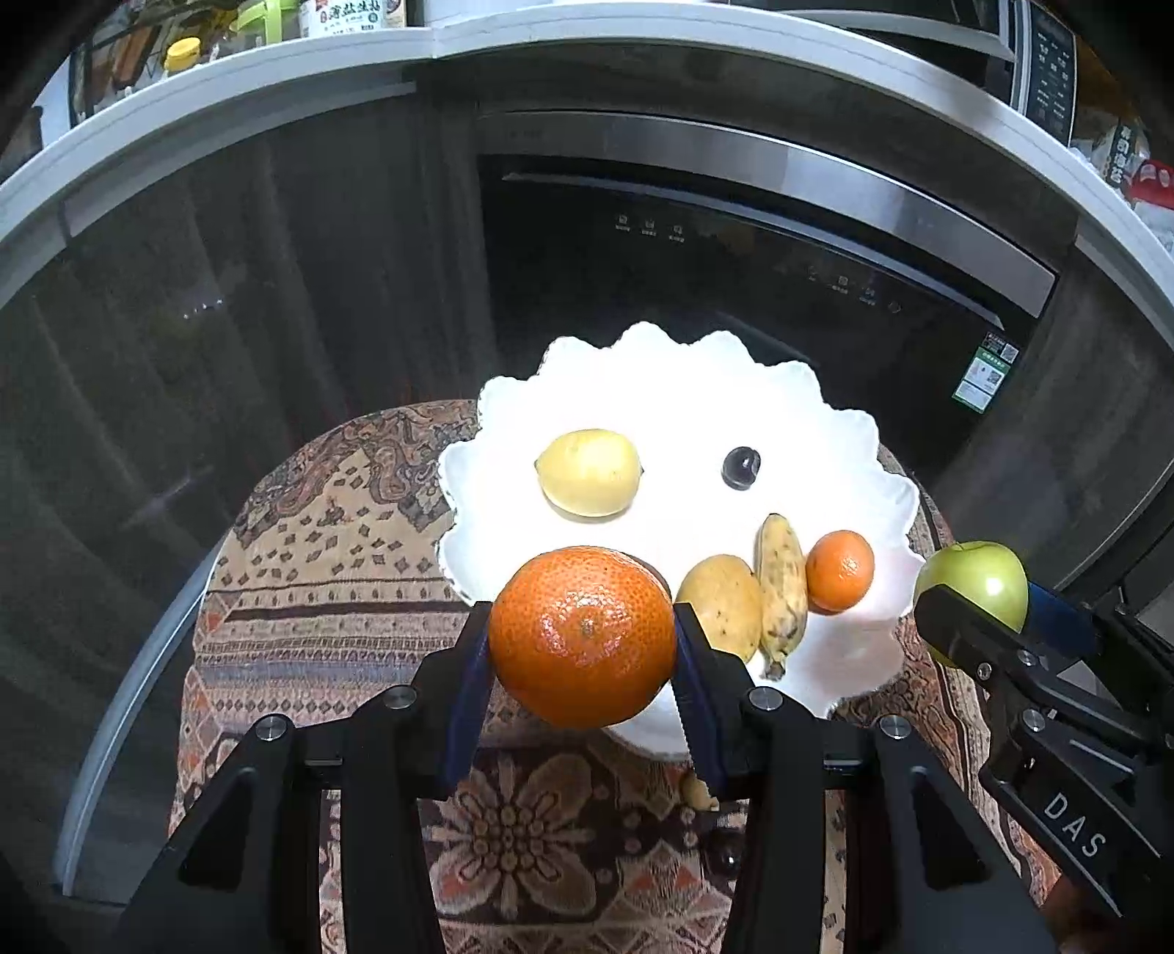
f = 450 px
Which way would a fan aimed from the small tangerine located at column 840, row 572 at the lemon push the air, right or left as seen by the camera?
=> left
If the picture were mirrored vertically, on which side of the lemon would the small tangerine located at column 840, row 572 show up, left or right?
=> right
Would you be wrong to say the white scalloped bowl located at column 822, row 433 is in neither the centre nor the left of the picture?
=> no
